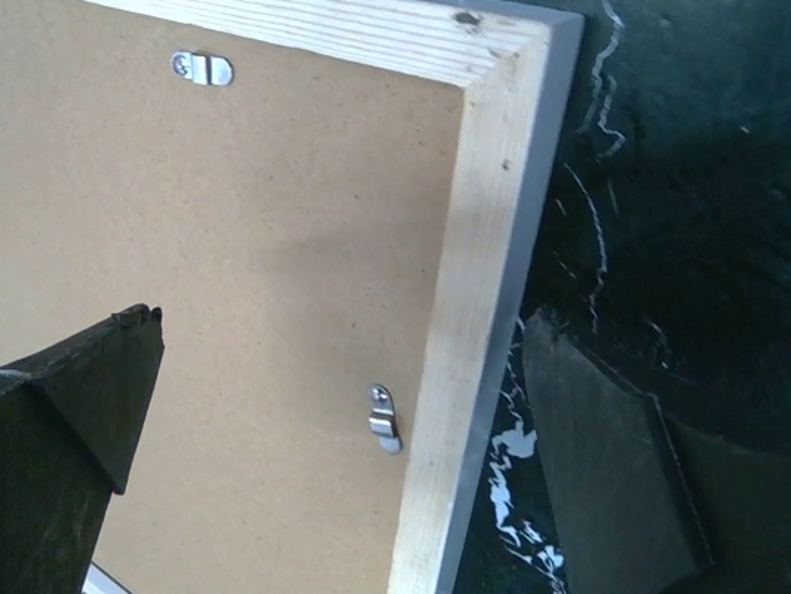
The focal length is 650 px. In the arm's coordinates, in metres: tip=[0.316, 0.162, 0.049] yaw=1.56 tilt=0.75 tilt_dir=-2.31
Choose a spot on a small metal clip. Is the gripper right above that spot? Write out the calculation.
Small metal clip: pixel (385, 429)
Where the gripper would land: (394, 280)
Offset right in the picture ≈ -0.001 m
Offset up in the picture ≈ -0.050 m
Picture right, in the arm's axes = (cos(yaw), sin(yaw)) = (cos(1.56), sin(1.56)) = (0.011, 1.000)
Picture up, in the arm's axes = (-sin(yaw), cos(yaw)) = (-1.000, 0.011)
Move = offset right × picture right + offset up × picture up = -0.001 × (0.011, 1.000) + (-0.050) × (-1.000, 0.011) = (0.050, -0.002) m
Goal = tip + move = (0.316, 0.162) + (0.050, -0.002) = (0.366, 0.160) m
Distance to move = √(0.050² + (-0.002)²) = 0.050 m
Lined up (within 0.02 m)? 0.050 ≥ 0.02, so no
